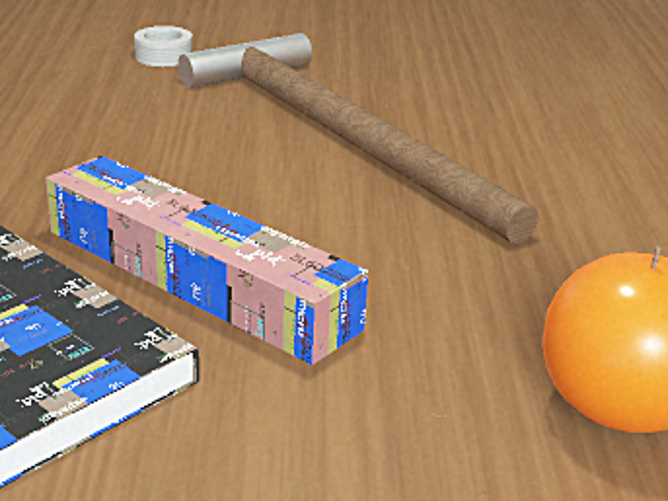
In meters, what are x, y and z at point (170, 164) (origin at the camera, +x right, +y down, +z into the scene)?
(-0.111, -0.058, 0.739)

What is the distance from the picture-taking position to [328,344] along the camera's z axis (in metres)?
0.55

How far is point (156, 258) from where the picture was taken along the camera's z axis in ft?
1.93

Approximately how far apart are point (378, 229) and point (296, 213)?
0.05 metres

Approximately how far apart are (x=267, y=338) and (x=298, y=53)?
1.319 ft

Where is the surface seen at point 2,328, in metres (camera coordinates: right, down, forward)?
(-0.160, 0.038, 0.521)

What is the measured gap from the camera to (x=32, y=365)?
496 millimetres

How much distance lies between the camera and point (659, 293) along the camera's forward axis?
47.0 cm

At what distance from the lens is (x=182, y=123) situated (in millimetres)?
802

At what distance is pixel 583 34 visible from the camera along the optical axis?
102.4cm

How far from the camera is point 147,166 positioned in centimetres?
73.5

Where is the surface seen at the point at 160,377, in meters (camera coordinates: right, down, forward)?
(-0.081, 0.059, 0.505)

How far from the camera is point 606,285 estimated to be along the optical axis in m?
0.48

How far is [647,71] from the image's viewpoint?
942 millimetres
